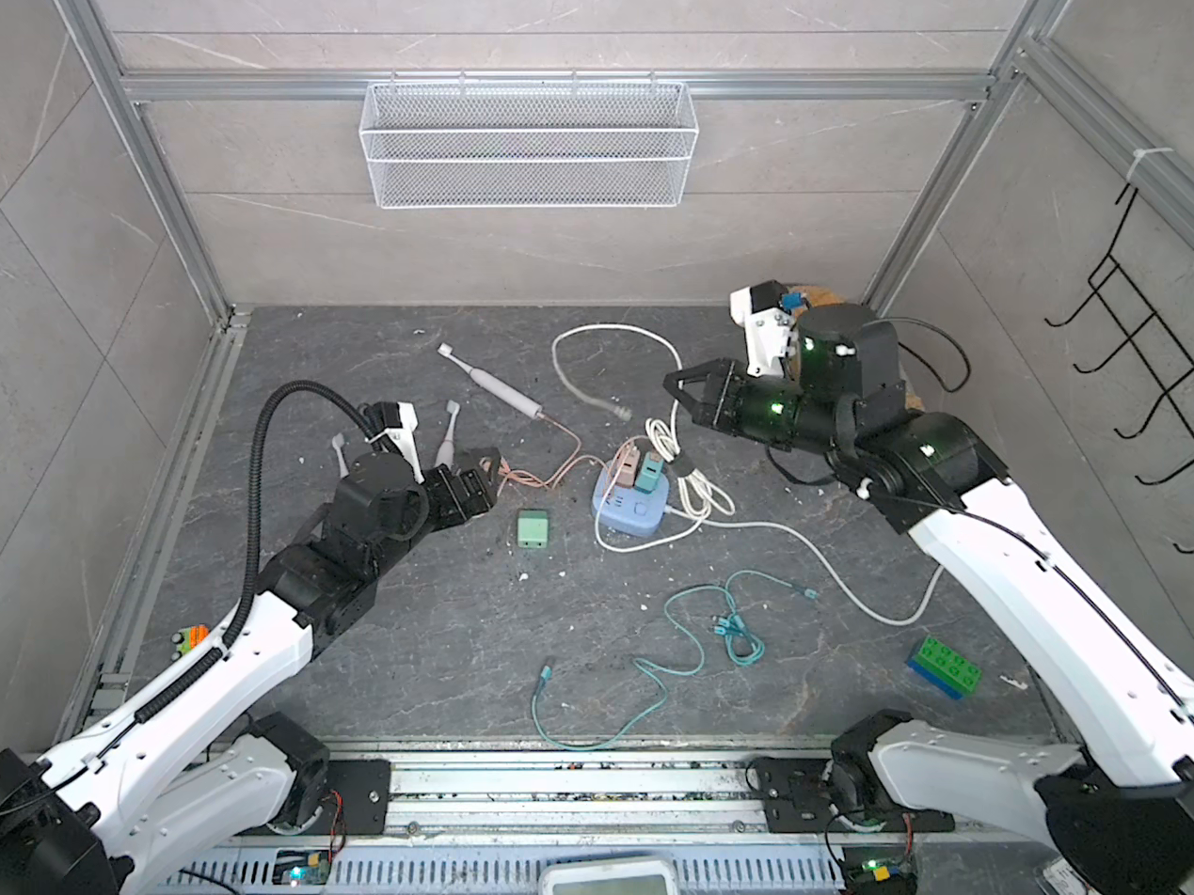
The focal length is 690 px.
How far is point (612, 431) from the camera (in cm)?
106.5
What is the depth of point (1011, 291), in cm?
94.9
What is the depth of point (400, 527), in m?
0.621
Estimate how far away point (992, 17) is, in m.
0.879
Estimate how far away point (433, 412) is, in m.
1.084
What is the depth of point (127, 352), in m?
0.988
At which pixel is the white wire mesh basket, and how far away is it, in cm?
(572, 154), 90.0 cm
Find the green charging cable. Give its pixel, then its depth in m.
(781, 579), 0.913 m
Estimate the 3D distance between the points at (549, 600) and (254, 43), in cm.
82.8
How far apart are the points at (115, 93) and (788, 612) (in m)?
1.121
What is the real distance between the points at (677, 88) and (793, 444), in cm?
55.9
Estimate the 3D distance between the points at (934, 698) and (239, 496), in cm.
94.8
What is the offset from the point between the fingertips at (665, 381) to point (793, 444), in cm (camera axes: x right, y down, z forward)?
8.2, 5.1, -12.5
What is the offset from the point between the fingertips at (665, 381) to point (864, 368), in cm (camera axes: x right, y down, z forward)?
10.0, -1.4, -20.7
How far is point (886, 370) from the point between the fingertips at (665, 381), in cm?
23.1
